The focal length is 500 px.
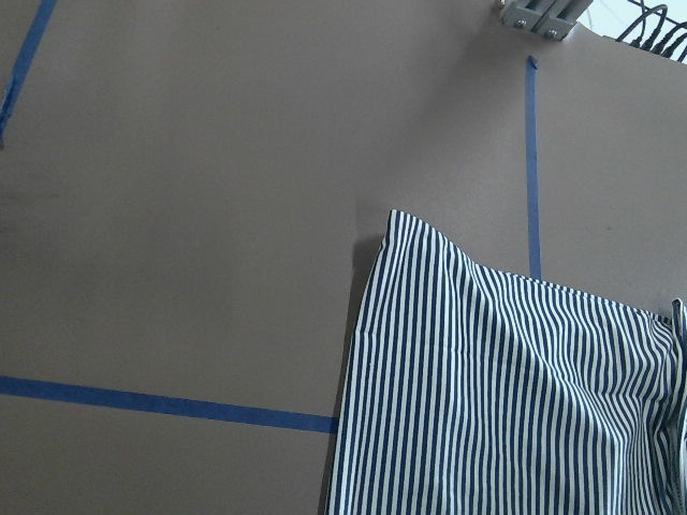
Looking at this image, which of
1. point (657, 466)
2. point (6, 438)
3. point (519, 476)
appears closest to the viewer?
point (6, 438)

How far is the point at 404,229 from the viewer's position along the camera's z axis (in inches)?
14.36

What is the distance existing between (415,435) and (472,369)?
6.3 cm

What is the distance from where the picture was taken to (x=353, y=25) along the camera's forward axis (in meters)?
0.429

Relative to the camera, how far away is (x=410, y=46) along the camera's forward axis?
0.437 metres

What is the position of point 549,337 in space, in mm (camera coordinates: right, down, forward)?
(151, 57, 368)

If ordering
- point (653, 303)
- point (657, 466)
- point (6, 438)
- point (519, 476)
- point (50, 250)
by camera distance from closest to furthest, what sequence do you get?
point (6, 438)
point (50, 250)
point (519, 476)
point (657, 466)
point (653, 303)

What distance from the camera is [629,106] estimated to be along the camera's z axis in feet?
1.572

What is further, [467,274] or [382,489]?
[467,274]

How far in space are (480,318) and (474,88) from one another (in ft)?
0.683

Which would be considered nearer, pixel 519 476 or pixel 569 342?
pixel 519 476

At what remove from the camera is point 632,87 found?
48.9cm

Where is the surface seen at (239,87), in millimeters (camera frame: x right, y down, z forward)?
(-80, -133, 384)

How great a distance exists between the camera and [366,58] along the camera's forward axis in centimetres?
42.2

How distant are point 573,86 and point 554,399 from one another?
29.6 cm

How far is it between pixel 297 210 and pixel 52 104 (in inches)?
7.24

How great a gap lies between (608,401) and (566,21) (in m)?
0.336

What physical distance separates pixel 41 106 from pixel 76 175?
5.8cm

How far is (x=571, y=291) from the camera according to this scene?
0.397m

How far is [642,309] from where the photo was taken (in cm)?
41.0

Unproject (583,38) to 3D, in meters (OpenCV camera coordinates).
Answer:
(0.237, -0.220, 0.492)

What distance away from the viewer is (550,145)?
44.0 cm

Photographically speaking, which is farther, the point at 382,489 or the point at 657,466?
the point at 657,466
